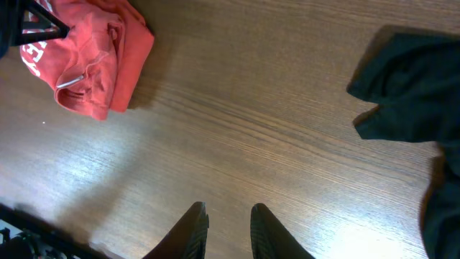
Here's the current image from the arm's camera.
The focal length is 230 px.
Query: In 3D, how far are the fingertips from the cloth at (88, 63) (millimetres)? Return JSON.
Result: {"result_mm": 330}
